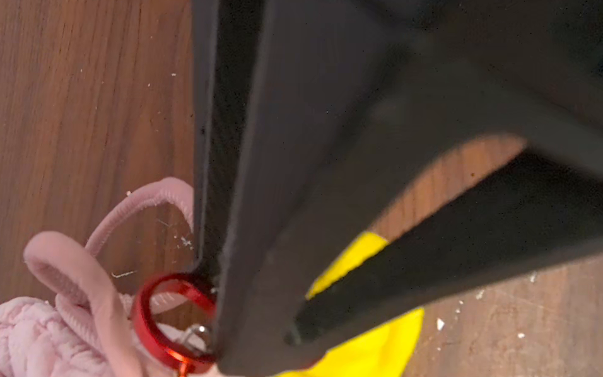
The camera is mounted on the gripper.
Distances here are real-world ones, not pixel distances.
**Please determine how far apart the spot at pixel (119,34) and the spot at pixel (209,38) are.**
Around 22.4 centimeters

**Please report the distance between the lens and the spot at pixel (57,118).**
Around 23.6 centimeters

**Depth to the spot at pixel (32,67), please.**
Around 24.6 centimeters

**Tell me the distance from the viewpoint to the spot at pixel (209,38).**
Around 6.1 centimeters

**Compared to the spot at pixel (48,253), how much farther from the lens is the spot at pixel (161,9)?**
Around 15.1 centimeters

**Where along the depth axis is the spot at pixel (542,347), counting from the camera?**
Around 21.1 centimeters

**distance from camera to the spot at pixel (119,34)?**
Around 25.0 centimeters

